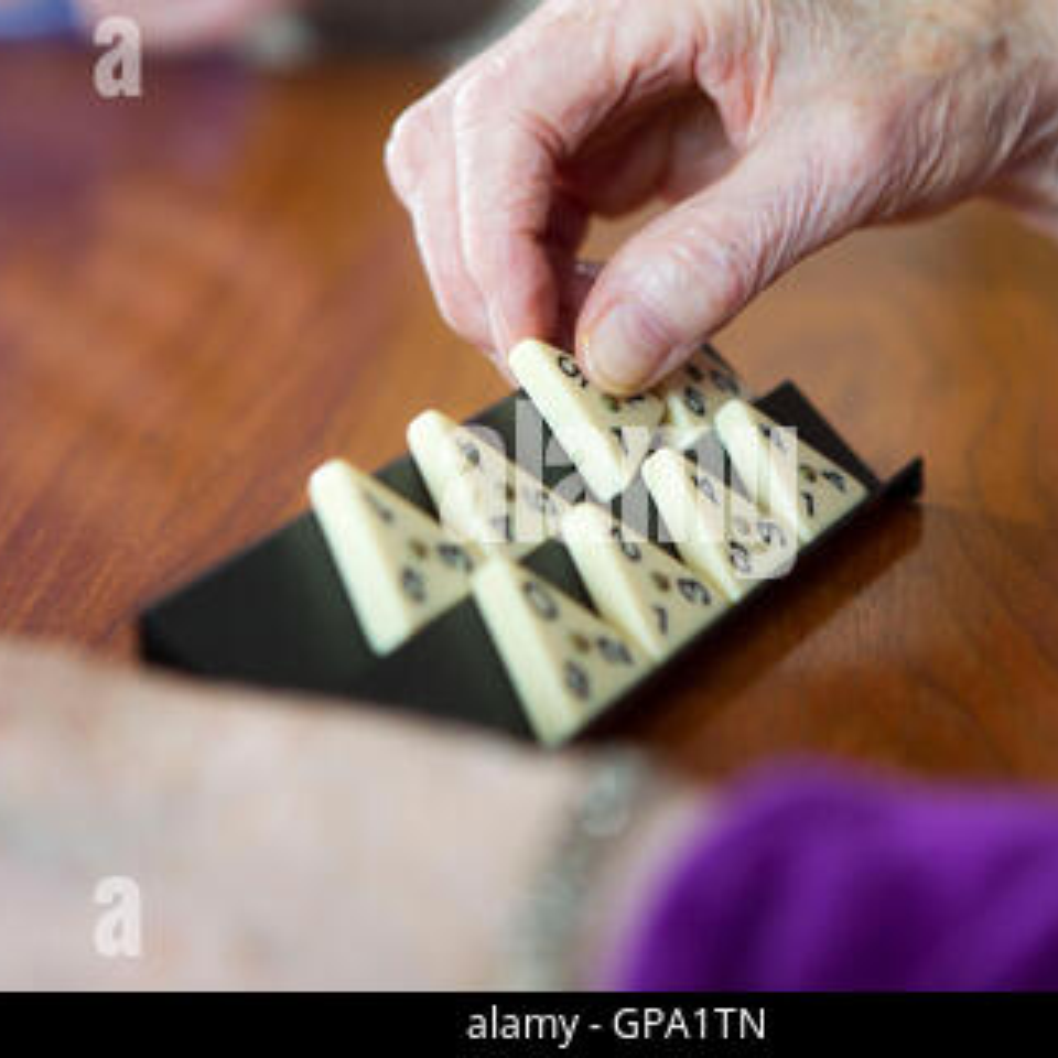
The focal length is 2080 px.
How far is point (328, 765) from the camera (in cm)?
33.4
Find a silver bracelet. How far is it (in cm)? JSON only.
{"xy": [573, 877], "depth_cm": 32.5}
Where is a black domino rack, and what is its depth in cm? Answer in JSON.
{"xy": [451, 649], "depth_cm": 40.5}
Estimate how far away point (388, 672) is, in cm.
39.6
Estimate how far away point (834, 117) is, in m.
0.526
